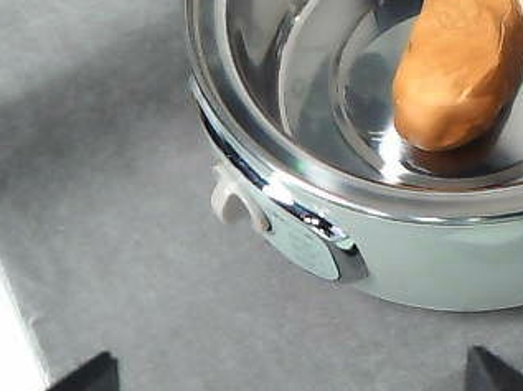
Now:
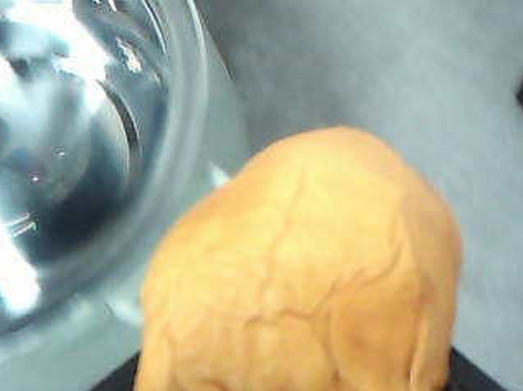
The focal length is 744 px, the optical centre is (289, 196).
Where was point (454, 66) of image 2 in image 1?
out of view
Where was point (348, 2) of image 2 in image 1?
out of view
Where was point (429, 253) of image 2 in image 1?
moved
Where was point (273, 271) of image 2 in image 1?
moved
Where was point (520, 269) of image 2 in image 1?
out of view
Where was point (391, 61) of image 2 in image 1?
out of view
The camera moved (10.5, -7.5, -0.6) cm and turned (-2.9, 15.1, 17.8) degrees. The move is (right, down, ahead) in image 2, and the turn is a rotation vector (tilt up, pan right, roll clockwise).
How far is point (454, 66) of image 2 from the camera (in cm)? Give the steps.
Same point in image 1: out of view, so can't triangulate
Depth ~ 44.9 cm
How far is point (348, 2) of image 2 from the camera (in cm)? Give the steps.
Same point in image 1: out of view, so can't triangulate
Depth ~ 46.6 cm
